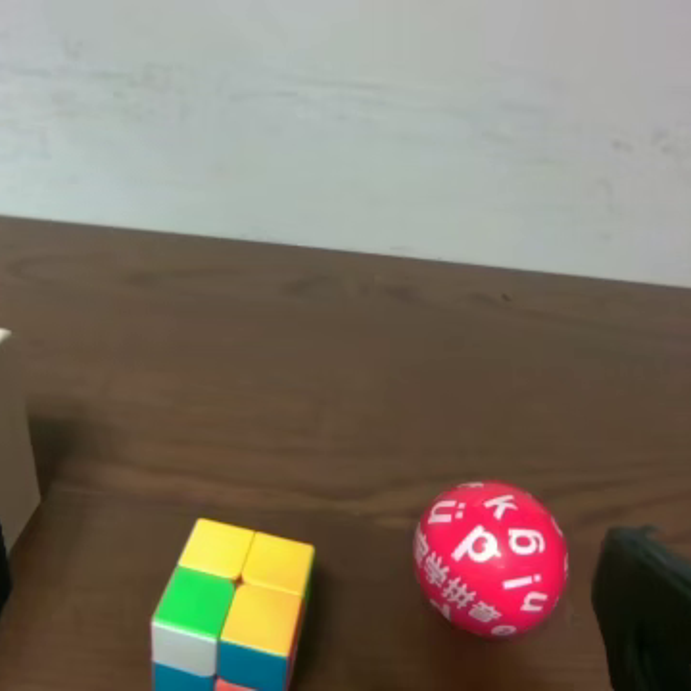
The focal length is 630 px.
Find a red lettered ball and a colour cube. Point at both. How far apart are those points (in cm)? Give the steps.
Red lettered ball: pixel (492, 559), depth: about 24.1 cm
Colour cube: pixel (227, 620), depth: about 21.2 cm
Difference across the image: about 10.0 cm
Depth difference = 24.1 - 21.2 = 2.9 cm
Total distance = sqrt(difference across the image^2 + depth difference^2) = sqrt(10.0^2 + 2.9^2) = 10.4 cm
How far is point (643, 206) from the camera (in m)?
0.580
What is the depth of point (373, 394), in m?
0.417
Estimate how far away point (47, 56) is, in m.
0.535
